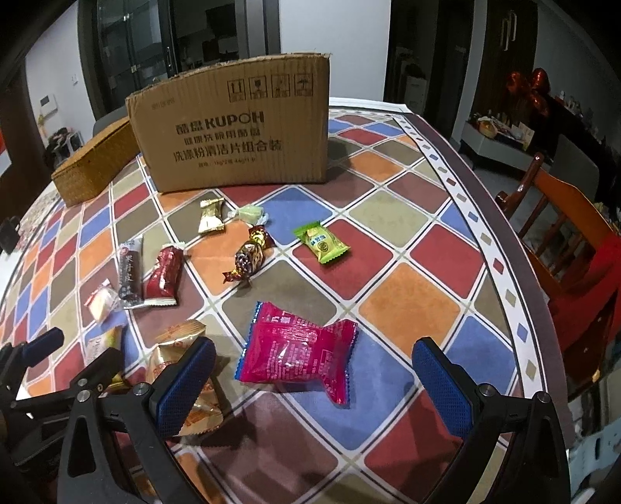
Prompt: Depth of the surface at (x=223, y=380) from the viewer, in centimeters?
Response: 14.2 centimeters

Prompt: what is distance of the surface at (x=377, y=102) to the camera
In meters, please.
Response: 0.556 meters

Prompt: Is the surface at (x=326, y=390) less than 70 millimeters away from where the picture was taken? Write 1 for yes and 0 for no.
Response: 0

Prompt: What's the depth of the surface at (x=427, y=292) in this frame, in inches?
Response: 7.2 inches

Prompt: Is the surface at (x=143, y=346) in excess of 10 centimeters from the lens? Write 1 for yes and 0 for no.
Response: 1

